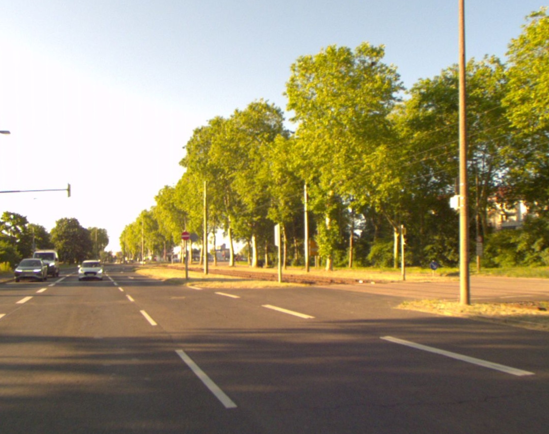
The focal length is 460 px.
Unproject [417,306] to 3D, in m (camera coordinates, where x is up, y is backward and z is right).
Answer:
(-2.75, -14.34, 4.11)

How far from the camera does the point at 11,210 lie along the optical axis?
60.2m

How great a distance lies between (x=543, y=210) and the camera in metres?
44.8

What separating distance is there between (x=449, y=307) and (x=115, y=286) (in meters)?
18.2

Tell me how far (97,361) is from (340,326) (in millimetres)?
5868

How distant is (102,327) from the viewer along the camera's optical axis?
33.7ft

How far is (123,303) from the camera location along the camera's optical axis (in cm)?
1554

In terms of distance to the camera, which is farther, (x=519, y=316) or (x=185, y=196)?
(x=185, y=196)

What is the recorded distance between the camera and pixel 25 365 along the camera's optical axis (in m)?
6.55

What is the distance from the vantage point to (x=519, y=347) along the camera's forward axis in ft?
28.4

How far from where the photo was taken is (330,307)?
14646 mm

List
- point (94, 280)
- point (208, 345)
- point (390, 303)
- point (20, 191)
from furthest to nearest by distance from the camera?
point (94, 280) → point (20, 191) → point (390, 303) → point (208, 345)

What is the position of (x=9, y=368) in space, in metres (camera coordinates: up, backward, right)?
(-2.29, -6.31, -4.08)

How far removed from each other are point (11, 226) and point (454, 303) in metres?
59.2

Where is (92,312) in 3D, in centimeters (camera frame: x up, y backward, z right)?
(-285, -1289, -552)

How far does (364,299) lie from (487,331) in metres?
7.12

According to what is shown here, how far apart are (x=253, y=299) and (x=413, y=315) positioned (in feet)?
20.2

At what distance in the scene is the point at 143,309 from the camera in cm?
1369

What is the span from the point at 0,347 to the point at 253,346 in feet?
15.5

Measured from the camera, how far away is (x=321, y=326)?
35.5 feet

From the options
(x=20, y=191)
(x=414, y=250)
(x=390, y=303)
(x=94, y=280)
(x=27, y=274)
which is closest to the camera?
(x=390, y=303)

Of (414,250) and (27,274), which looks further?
(414,250)
